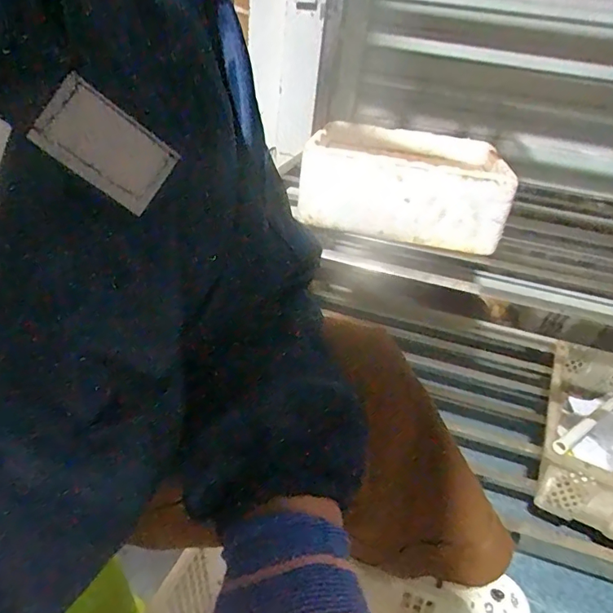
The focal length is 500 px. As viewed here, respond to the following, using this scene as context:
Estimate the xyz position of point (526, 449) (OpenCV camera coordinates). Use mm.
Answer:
(411, 268, 931)

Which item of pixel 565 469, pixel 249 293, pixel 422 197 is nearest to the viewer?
pixel 249 293

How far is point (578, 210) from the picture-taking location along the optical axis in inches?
39.37

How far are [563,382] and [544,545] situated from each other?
1.554 ft

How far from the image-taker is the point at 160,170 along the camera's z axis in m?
0.167

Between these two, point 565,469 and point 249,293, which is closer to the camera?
point 249,293

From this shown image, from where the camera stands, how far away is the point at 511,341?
4.104ft

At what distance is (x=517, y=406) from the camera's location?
1102 millimetres

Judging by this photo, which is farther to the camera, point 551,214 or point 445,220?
point 551,214

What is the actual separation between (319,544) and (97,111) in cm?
20.9

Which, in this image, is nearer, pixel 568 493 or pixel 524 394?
pixel 568 493

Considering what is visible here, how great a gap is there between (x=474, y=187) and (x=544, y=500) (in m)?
0.528

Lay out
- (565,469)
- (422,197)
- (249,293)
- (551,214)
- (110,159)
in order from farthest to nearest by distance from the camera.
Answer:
(551,214) → (565,469) → (422,197) → (249,293) → (110,159)

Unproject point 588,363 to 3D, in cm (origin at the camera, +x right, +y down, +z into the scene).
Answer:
(61.0, 12.4, 107.4)

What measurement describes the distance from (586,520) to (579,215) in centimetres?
57.1

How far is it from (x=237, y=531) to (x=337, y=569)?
50 mm

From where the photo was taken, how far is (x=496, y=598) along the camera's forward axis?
703 millimetres

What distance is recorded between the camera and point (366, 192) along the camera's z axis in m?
0.718

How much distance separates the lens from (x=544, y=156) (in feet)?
4.106

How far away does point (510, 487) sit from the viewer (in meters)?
0.867

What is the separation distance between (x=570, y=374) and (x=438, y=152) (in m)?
0.619

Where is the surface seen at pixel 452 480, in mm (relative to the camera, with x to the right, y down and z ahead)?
(141, 169, 482)

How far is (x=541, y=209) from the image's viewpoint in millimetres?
1026
